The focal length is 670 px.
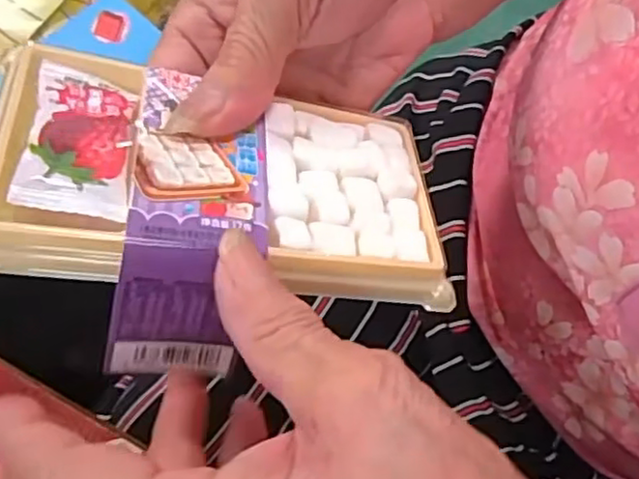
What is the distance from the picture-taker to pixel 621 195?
0.736 feet

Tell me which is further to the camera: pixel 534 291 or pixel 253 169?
pixel 534 291

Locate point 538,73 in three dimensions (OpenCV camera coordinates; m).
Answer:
(0.089, -0.067, 0.264)

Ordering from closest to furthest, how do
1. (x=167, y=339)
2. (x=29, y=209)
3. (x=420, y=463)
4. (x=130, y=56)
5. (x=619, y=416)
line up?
(x=420, y=463) → (x=29, y=209) → (x=167, y=339) → (x=619, y=416) → (x=130, y=56)

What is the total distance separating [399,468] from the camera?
134 mm

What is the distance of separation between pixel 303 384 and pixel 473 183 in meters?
0.23

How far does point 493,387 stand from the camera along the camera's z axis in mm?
332

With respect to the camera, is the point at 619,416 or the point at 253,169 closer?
the point at 253,169

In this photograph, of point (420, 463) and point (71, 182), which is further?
point (71, 182)

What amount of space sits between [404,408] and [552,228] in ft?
0.46

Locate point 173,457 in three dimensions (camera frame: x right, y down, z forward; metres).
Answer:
(-0.041, 0.062, 0.195)

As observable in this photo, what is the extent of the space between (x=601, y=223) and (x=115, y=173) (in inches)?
6.47

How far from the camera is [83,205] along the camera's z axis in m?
0.18

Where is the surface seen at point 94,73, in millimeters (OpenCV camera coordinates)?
(-69, -51, 214)

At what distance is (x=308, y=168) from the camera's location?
21.6 centimetres

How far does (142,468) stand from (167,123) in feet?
0.33

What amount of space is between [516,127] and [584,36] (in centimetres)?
5.0

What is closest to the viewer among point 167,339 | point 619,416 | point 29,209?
point 29,209

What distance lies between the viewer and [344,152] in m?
0.22

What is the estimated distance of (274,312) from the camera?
0.17 meters

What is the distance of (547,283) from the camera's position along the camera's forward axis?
11.54 inches

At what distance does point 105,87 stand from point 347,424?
134mm

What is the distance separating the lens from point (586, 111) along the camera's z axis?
23.3 centimetres
